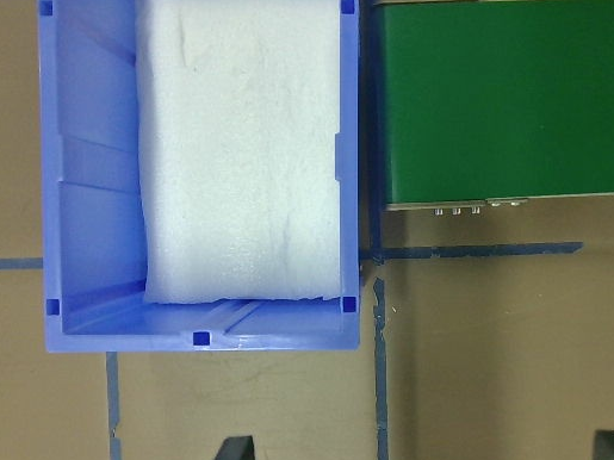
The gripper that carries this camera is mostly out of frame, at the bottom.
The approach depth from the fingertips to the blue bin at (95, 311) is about 23.1cm.
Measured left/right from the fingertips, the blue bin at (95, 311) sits 21.4cm to the left.
